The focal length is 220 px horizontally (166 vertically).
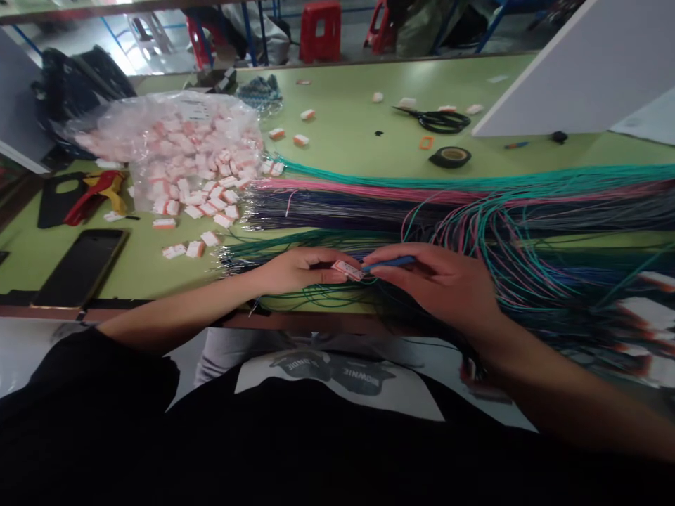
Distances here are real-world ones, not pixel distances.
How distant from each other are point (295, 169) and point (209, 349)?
1.613 feet

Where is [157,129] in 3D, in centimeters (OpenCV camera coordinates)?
(-32.2, -29.8, 33.5)

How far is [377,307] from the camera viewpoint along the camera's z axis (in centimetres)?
29.8

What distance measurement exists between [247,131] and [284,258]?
0.407 m

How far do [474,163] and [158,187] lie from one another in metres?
0.568

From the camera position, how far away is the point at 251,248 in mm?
314

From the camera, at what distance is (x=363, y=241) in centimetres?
34.5

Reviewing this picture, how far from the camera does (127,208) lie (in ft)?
1.044

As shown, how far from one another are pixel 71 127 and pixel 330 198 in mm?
468

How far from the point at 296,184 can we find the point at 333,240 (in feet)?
0.500

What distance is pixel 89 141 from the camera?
29.6cm

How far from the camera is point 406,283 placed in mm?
202

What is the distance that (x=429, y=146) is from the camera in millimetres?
489

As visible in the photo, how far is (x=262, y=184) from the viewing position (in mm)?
368

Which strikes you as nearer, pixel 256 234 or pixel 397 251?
pixel 397 251

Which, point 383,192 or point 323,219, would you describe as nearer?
point 323,219

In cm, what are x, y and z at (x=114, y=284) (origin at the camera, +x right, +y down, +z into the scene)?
(-32.2, 6.1, 25.8)

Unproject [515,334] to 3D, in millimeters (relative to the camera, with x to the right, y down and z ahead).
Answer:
(131, 82, 210)

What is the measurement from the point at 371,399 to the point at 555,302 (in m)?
0.279

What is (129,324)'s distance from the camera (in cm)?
18.3

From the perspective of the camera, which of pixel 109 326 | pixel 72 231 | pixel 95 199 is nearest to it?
pixel 109 326

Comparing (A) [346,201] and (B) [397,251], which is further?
(A) [346,201]

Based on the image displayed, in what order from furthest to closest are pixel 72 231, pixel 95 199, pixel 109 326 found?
pixel 95 199, pixel 72 231, pixel 109 326
